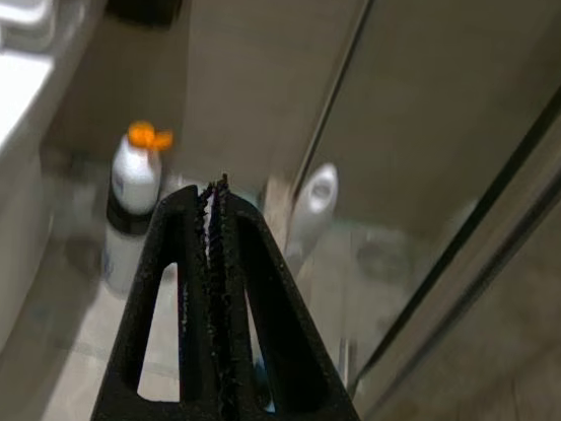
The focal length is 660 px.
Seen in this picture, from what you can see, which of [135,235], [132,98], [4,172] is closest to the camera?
[4,172]

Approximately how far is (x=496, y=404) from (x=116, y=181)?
0.60 metres

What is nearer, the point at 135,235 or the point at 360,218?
the point at 135,235

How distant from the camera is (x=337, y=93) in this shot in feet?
2.97

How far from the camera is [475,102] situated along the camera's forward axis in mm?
905

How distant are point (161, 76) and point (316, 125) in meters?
0.24

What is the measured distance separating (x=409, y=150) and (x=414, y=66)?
125mm

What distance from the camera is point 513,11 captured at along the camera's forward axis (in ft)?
2.69

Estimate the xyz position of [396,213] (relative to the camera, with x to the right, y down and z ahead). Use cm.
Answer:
(16.4, 0.6, 103.1)

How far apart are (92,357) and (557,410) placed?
64.7cm

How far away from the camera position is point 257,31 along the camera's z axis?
907mm

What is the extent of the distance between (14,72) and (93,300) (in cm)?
42.8

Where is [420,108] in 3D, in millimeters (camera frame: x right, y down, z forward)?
(171, -130, 899)

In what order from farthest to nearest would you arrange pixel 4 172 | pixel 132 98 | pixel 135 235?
pixel 132 98, pixel 135 235, pixel 4 172

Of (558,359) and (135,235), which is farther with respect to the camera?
(558,359)

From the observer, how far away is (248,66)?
948 mm

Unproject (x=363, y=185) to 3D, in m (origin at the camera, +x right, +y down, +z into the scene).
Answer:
(0.112, -0.036, 0.993)

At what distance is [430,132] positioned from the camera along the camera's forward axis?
92.7cm

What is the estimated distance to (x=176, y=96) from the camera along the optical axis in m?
0.99

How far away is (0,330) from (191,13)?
49.1 centimetres

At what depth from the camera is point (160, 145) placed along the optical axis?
2.479ft

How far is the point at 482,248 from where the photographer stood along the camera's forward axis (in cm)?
35.0
